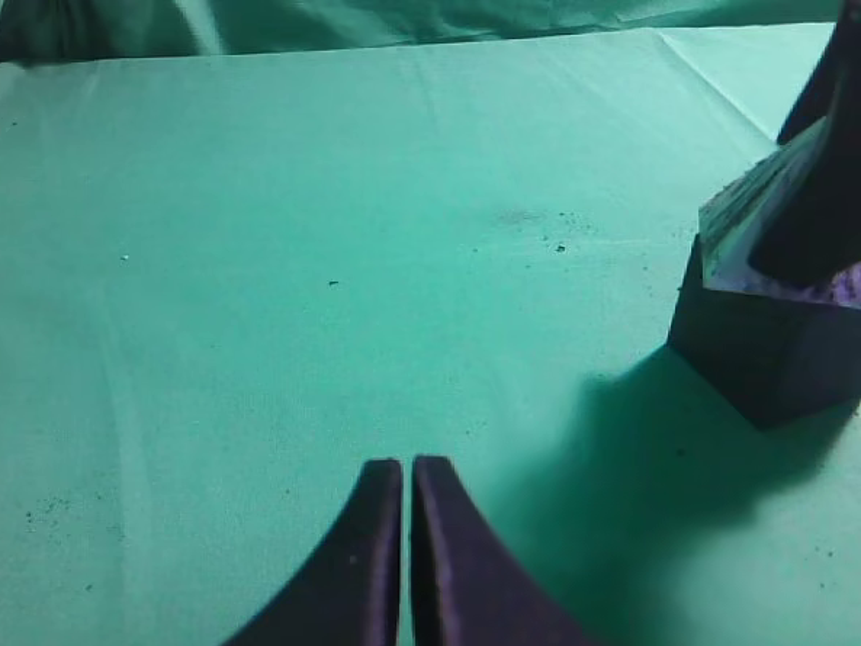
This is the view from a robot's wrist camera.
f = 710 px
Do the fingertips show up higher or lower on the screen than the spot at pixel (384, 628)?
higher
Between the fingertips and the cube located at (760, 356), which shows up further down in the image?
the fingertips
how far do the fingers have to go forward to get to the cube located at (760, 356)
approx. 150 mm
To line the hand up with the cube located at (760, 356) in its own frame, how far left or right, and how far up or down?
right: 134 mm, down: 36 mm
